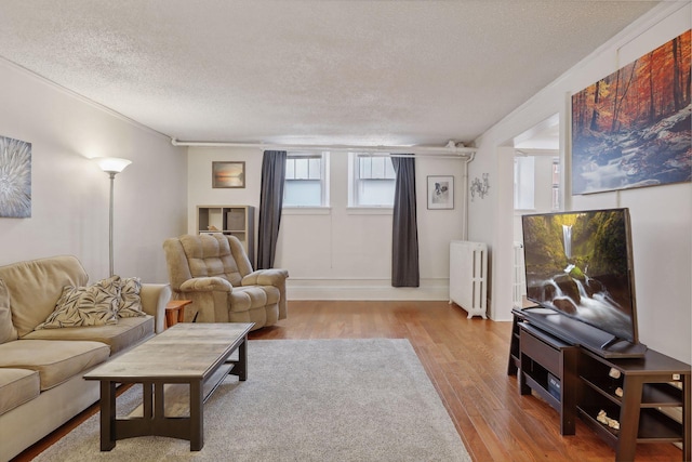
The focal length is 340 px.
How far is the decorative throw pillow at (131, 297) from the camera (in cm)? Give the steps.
Endpoints: (131, 277), (131, 317)
Real span ≈ 32.9 cm
Apparent span = 317 - 277 = 40 px
Distance = focal length * real span / apparent span = 340 * 32.9 / 40 = 279.6 cm
